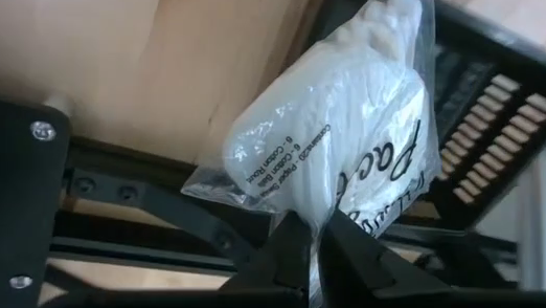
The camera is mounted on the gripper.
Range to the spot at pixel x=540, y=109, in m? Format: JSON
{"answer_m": 0.182}
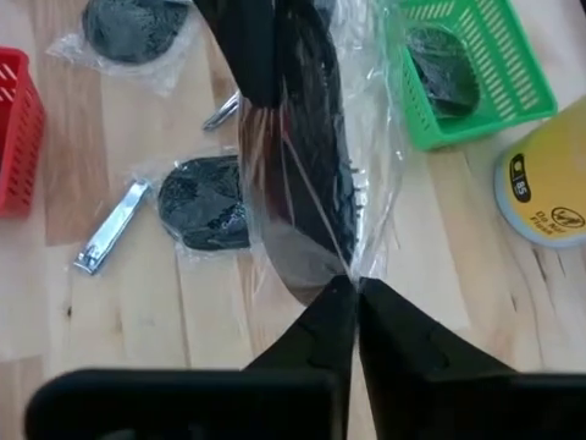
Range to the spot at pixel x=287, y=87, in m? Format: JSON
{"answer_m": 0.119}
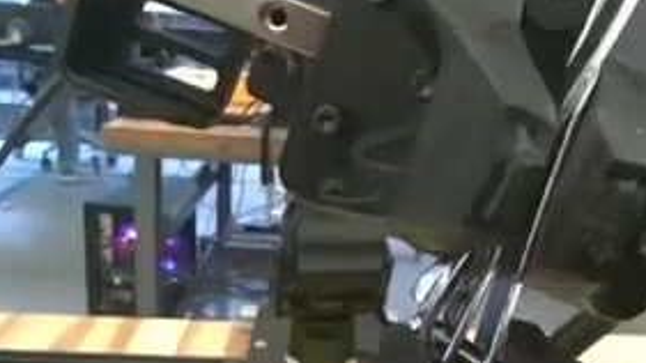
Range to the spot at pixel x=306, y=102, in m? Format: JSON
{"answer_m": 0.137}
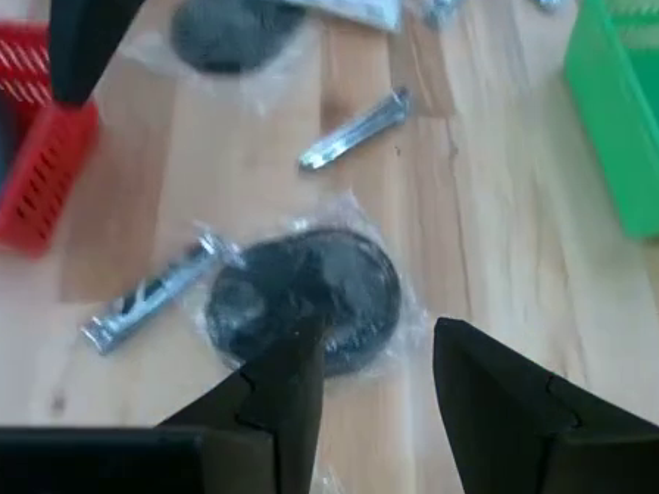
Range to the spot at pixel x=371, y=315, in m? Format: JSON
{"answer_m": 0.233}
